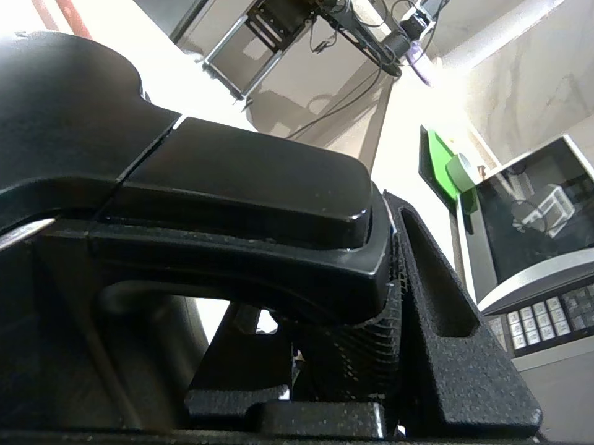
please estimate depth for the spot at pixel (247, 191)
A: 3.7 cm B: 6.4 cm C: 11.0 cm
B

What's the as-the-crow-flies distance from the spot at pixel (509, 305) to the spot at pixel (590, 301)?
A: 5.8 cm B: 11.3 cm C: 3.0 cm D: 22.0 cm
B

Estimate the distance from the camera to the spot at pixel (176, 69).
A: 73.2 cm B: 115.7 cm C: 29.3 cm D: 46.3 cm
D

